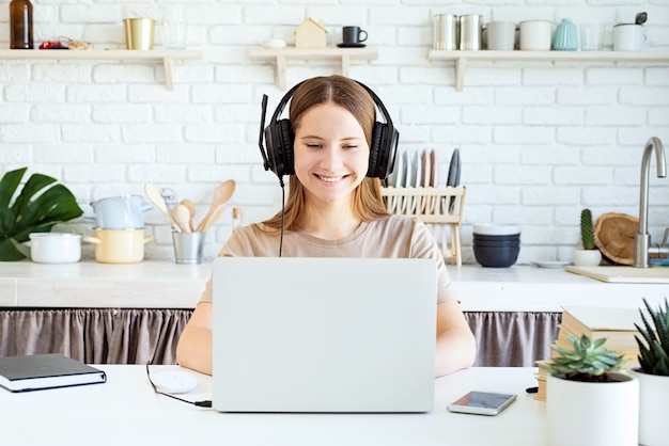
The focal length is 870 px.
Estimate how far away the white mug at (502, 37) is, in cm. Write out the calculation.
Edges: (500, 20), (500, 50)
Actual size ~ 11.0 cm
Size in the image = 50 - 20 = 30 px
Depth = focal length * actual size / size in the image = 870 * 11.0 / 30 = 319.0 cm
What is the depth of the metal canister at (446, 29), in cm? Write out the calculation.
Edges: (445, 13), (445, 50)
Actual size ~ 13.8 cm
Size in the image = 50 - 13 = 37 px
Depth = focal length * actual size / size in the image = 870 * 13.8 / 37 = 324.5 cm
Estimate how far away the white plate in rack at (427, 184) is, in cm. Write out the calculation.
Edges: (427, 149), (425, 214)
Actual size ~ 23.4 cm
Size in the image = sqrt((427 - 425)**2 + (214 - 149)**2) = 65 px
Depth = focal length * actual size / size in the image = 870 * 23.4 / 65 = 313.2 cm
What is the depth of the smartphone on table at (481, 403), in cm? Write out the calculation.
Edges: (447, 408), (516, 395)
Actual size ~ 10.3 cm
Size in the image = sqrt((516 - 447)**2 + (408 - 395)**2) = 70 px
Depth = focal length * actual size / size in the image = 870 * 10.3 / 70 = 128.0 cm
